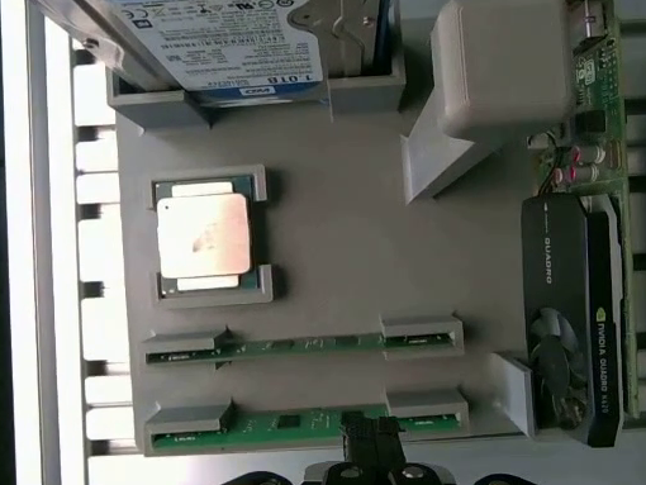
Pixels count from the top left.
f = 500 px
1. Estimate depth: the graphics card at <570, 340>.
about 17.8 cm
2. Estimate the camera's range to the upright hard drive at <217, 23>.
about 15.9 cm
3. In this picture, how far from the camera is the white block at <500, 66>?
about 10.5 cm
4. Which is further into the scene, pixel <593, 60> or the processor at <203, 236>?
the processor at <203, 236>
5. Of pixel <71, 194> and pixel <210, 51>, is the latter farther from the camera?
no
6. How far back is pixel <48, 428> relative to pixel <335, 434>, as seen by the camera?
about 4.1 cm
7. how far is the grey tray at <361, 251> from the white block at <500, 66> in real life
about 14.5 cm
